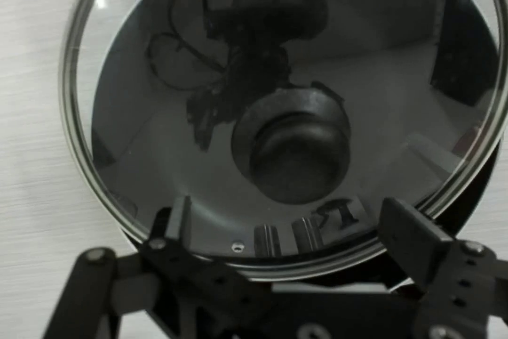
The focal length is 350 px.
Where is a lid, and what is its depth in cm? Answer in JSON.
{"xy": [265, 113], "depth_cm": 16.5}
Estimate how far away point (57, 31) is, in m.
0.297
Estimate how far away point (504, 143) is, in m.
0.309
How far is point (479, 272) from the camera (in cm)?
9.9
